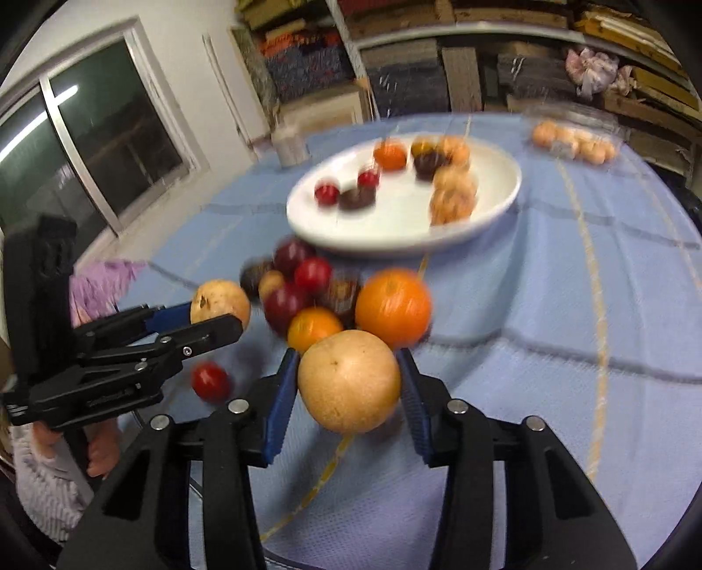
Q: distance between the spot at (225, 169) and the spot at (344, 431)? Use millimeters. Digits only.
1588
Say which is more distant from the camera: the spot at (281, 194) or the spot at (225, 169).
spot at (225, 169)
What is the distance between the camera and the spot at (260, 124)? Use millimeters. Digits only.
1397
How far is the spot at (422, 201) from me, looking through this camera? Use millimeters. Digits only.
268
